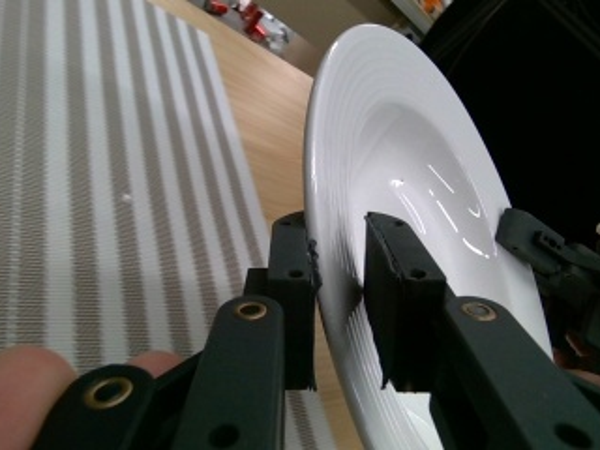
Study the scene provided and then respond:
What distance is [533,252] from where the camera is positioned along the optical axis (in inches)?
8.98

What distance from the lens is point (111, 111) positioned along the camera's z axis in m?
0.263

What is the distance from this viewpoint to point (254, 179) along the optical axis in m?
0.333

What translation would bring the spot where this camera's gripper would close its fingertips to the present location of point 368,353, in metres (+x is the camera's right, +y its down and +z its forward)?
(0.006, 0.025, -0.014)

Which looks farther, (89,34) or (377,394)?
(89,34)

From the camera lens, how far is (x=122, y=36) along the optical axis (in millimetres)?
314

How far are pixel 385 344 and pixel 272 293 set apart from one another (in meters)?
0.027

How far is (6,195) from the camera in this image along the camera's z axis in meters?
0.191

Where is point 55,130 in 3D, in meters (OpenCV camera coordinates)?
(-0.138, -0.054, 0.228)

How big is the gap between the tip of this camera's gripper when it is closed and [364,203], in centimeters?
6.2

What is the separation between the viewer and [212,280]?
0.246 m

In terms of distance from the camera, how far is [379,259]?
0.295 ft

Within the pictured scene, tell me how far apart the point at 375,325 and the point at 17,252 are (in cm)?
17.0

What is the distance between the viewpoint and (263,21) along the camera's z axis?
231.9cm

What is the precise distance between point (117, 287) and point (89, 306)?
0.056 ft

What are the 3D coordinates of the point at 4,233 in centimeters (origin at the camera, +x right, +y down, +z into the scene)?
(-13.3, 0.4, 18.2)

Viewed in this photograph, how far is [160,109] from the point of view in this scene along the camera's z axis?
11.73 inches

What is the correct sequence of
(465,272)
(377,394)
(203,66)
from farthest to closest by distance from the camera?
(203,66) > (465,272) > (377,394)

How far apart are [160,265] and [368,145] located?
0.435 ft

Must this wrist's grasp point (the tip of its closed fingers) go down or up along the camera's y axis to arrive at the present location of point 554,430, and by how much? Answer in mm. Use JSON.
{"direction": "down", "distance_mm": 17}

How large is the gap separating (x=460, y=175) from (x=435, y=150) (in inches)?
0.87

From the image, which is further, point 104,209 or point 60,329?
point 104,209

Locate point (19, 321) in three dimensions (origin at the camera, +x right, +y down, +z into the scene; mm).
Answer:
(-117, 40, 168)

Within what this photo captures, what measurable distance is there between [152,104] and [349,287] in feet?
0.825

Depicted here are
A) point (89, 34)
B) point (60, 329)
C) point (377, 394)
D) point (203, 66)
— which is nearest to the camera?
point (377, 394)

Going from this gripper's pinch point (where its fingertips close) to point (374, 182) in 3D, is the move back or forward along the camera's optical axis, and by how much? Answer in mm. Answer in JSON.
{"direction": "forward", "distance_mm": 66}

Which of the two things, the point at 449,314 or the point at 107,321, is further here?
the point at 107,321
